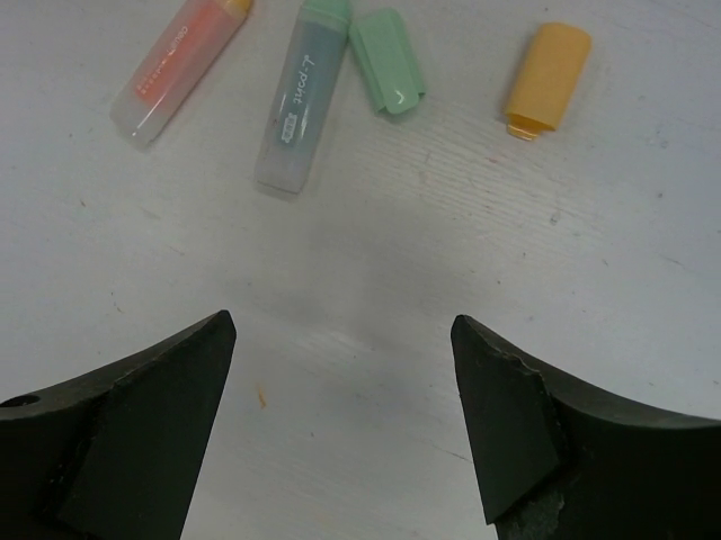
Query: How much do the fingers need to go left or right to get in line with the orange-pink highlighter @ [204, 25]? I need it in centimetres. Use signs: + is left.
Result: +6.4
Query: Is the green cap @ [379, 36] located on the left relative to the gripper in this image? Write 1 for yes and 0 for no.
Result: 0
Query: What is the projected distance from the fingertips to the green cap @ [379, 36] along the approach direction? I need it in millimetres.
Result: 115
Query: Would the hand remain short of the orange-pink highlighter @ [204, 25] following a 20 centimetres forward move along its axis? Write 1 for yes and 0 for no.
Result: 0
